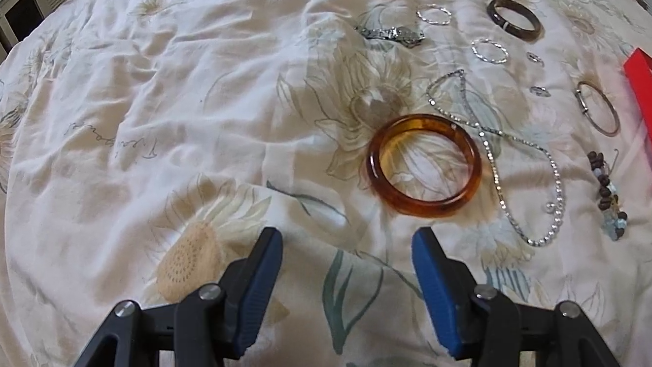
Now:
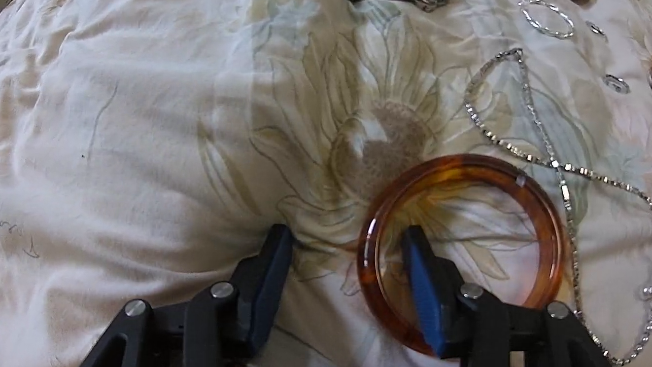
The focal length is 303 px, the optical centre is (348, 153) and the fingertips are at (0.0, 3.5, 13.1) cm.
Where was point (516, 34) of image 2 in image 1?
[463, 61]
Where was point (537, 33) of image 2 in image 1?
[479, 60]
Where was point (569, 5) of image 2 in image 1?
[513, 41]
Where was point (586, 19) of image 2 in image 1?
[528, 51]
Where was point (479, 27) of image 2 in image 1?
[439, 58]
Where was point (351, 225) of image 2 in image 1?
[360, 138]
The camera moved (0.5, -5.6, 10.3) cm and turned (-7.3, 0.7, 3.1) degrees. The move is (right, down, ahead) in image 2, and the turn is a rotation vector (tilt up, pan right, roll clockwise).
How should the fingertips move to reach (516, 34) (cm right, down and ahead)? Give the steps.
Match in image 1: (463, 61)
Lens distortion: too large to triangulate
Estimated depth ≈ 13.7 cm
Right of the camera ≈ 9.1 cm
Down from the camera ≈ -6.5 cm
Offset = (right, down, depth) − fingertips = (9.1, -6.5, 13.7) − (0.0, 3.5, 13.1) = (9.1, -10.0, 0.6) cm
Between the fingers? no
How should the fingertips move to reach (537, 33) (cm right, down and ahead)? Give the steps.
Match in image 1: (479, 60)
Lens distortion: too large to triangulate
Estimated depth ≈ 13.9 cm
Right of the camera ≈ 10.8 cm
Down from the camera ≈ -6.9 cm
Offset = (right, down, depth) − fingertips = (10.8, -6.9, 13.9) − (0.0, 3.5, 13.1) = (10.8, -10.4, 0.8) cm
Between the fingers? no
